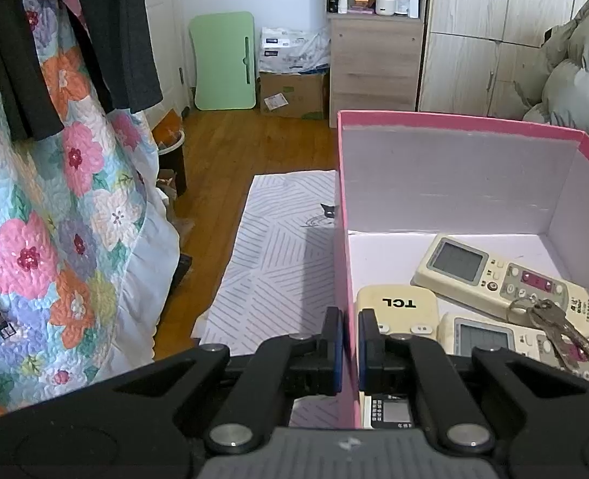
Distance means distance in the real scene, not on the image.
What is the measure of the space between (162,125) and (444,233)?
1339mm

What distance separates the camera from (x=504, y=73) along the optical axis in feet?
5.57

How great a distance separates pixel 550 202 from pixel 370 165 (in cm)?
16.4

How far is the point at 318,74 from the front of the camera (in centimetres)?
195.9

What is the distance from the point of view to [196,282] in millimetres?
1277

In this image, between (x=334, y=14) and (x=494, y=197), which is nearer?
(x=494, y=197)

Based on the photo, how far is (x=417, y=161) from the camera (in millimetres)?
284

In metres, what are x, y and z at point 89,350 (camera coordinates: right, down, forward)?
(-0.453, 0.240, 0.781)

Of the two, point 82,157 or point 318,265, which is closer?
point 318,265

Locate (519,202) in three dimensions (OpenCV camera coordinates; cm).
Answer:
(18.6, -3.0, 29.9)

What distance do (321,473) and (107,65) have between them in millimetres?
842

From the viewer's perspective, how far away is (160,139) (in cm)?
143.5

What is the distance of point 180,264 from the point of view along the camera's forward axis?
119.6 cm

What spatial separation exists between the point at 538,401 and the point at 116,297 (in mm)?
1001

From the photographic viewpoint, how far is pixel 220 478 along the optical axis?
0.05m

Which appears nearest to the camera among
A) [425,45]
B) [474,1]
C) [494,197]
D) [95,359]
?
[494,197]

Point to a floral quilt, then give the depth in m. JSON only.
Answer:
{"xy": [43, 223], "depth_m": 0.631}

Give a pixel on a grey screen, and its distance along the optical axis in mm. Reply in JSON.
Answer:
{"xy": [458, 260], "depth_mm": 280}

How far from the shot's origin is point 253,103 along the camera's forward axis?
89.32 inches
